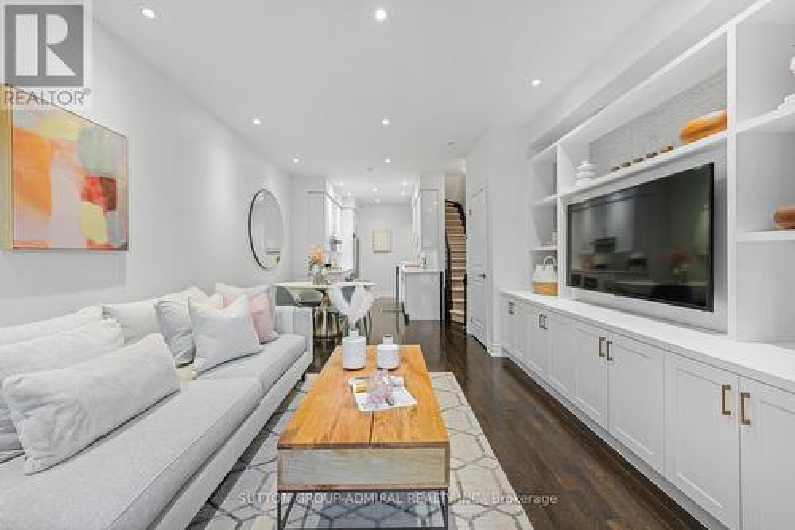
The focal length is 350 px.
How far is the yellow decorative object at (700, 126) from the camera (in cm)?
194.8
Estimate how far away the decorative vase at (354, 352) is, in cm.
213.3
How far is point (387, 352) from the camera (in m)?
2.143
